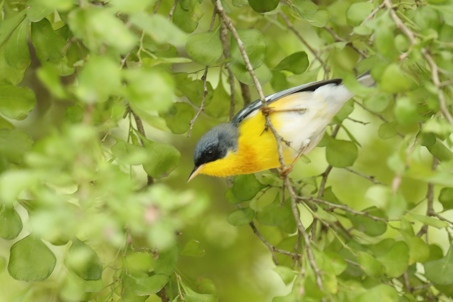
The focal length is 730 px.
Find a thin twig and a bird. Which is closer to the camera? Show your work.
Thin twig: at (204, 83), depth: about 32.8 cm
Bird: at (285, 118), depth: about 37.7 cm
Depths: 32.8 < 37.7
Closer: thin twig
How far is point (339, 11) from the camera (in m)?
0.396
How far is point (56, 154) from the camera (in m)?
0.212
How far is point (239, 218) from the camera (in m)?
0.330
